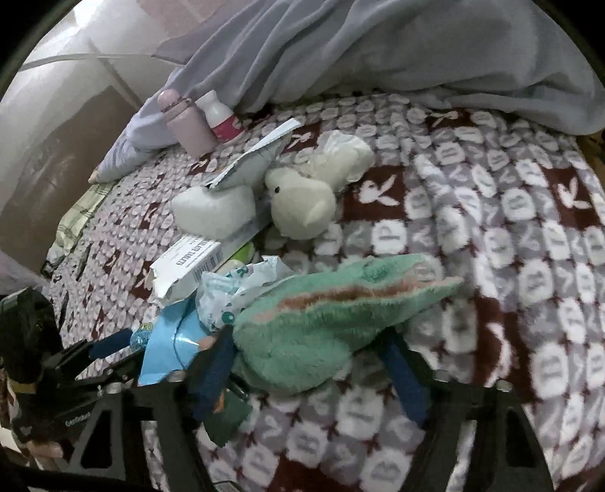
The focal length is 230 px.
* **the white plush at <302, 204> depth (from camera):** 0.15 m
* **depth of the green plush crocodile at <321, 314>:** 0.10 m
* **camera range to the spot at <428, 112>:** 0.19 m
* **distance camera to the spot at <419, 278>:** 0.11 m
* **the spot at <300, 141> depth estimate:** 0.27 m
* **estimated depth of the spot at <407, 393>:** 0.07 m
